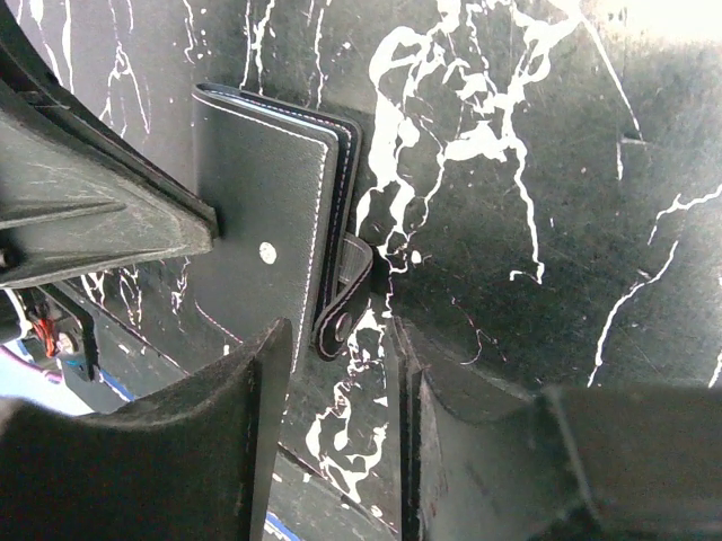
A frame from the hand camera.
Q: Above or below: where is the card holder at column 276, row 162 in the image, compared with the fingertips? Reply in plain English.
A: The card holder at column 276, row 162 appears above the fingertips in the image.
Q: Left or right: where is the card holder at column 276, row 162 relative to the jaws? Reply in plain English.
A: For alignment with the card holder at column 276, row 162, the direction of travel is left.
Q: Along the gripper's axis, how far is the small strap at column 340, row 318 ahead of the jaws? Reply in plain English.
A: Projected onto the approach axis, the distance from the fingertips to the small strap at column 340, row 318 comes to 0.7 centimetres.
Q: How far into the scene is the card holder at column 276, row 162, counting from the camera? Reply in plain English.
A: In camera coordinates, the card holder at column 276, row 162 has a depth of 15.4 centimetres.
